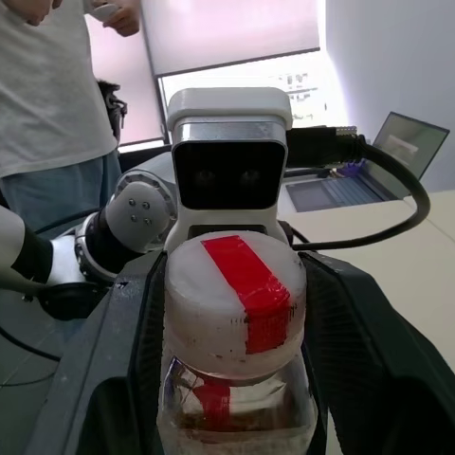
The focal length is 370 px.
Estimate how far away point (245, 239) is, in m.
0.107
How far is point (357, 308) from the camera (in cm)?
7.0
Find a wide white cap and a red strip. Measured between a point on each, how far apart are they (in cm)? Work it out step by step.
Wide white cap: pixel (207, 317), depth ≈ 8.4 cm
Red strip: pixel (263, 296), depth ≈ 8.5 cm
Difference across the image ≈ 1.4 cm
Depth difference = 8.5 - 8.4 = 0.1 cm
Straight-line distance = sqrt(difference across the image^2 + depth difference^2) = sqrt(1.4^2 + 0.1^2) = 1.4 cm
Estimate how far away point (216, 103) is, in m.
0.127
